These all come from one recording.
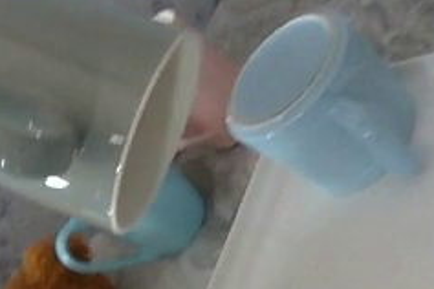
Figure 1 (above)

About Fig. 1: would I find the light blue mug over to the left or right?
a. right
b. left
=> a
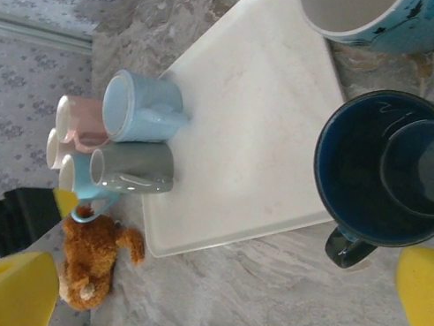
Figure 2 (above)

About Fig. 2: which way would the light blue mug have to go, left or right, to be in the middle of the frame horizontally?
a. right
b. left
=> a
